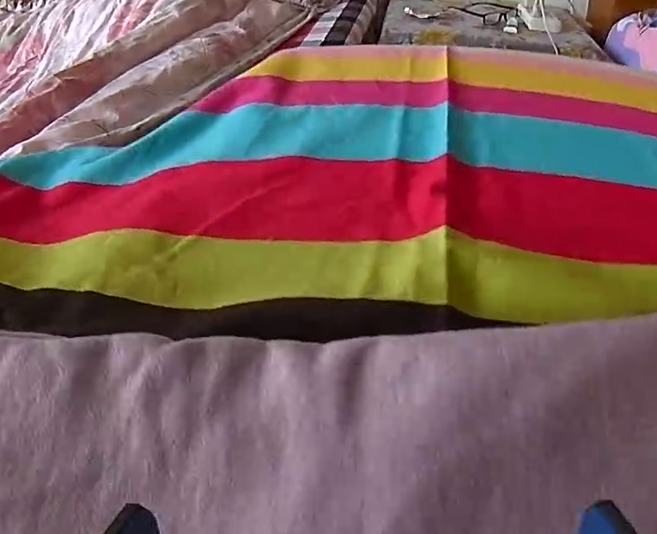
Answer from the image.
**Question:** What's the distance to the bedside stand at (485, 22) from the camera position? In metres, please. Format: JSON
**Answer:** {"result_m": 1.092}

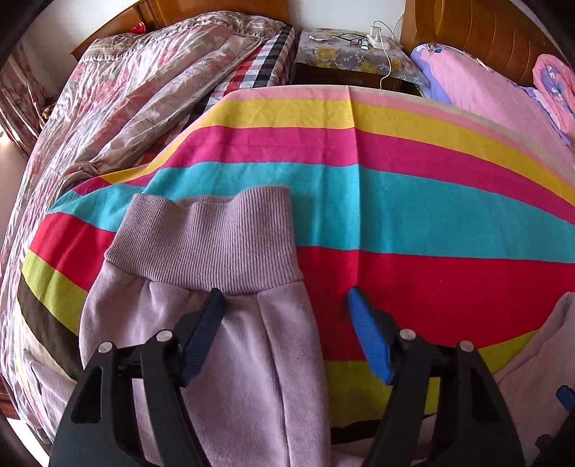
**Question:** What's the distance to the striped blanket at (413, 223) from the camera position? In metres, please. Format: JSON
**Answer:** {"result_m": 0.138}

